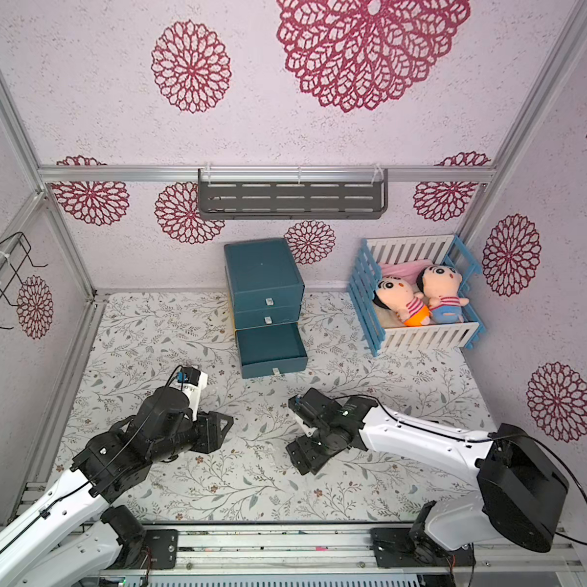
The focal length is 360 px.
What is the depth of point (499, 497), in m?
0.436
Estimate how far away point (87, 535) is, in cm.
61.4
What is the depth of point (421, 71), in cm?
79.8
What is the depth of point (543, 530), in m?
0.420
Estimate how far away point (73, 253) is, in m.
1.134
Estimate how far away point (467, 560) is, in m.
0.747
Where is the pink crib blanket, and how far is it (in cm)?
(410, 270), 114.8 cm
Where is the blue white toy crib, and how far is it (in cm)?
(412, 291), 105.8 cm
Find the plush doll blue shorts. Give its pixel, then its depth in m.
(439, 284), 1.042 m
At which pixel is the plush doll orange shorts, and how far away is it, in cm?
(411, 307), 104.2 cm
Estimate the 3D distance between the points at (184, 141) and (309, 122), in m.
0.310
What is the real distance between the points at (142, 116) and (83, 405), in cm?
74.3
